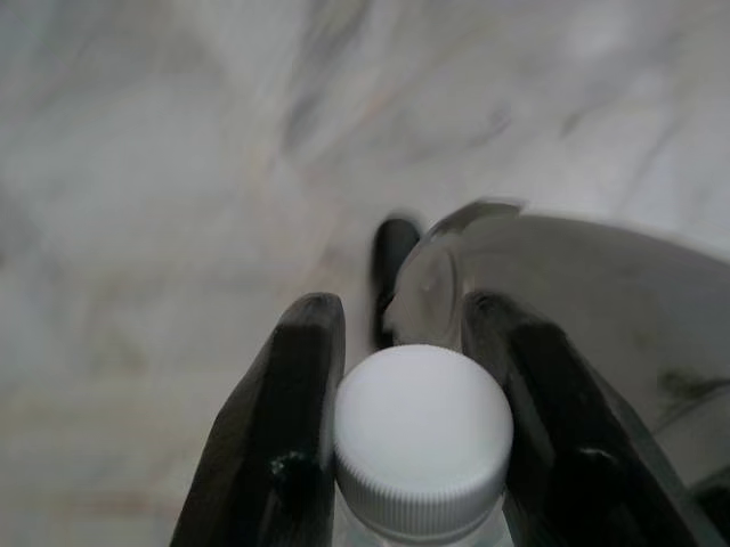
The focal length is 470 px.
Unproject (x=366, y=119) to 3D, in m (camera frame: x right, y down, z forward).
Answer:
(-0.004, -0.205, 0.622)

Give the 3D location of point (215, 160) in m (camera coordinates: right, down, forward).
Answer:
(-0.208, -0.150, 0.623)

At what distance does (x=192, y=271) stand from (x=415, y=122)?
14.35 inches

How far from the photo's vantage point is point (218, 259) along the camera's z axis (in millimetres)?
629

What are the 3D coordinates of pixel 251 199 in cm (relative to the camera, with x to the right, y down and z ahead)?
(-15.9, -9.7, 62.5)

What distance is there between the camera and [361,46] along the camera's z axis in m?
0.618

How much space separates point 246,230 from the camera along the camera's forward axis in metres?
0.627

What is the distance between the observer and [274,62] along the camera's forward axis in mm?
617

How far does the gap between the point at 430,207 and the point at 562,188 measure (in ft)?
0.597

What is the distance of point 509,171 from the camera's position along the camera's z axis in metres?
0.625

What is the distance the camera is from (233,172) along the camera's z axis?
0.623 metres

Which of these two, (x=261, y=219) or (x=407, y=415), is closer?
(x=407, y=415)

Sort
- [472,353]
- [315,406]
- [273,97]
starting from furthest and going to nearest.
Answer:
[273,97]
[472,353]
[315,406]

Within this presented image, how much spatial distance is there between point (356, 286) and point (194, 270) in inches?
8.73

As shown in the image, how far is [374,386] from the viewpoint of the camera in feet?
0.254

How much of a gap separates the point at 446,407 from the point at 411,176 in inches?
22.59

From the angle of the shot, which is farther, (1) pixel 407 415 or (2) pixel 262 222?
(2) pixel 262 222

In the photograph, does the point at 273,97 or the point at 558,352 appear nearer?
the point at 558,352

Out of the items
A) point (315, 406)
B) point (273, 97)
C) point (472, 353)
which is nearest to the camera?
point (315, 406)

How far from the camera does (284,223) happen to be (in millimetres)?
627

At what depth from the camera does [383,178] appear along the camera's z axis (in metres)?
0.626

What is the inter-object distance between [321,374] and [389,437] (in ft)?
0.048
